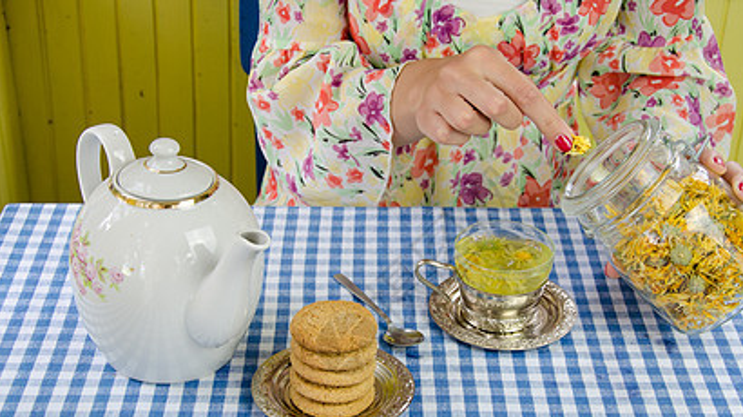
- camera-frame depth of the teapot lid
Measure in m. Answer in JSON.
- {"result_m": 1.23}
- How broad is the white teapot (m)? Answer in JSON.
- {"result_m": 0.20}
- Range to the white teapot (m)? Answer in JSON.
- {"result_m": 1.21}
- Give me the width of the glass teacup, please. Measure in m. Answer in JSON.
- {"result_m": 0.10}
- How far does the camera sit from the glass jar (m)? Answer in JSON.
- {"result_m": 1.33}
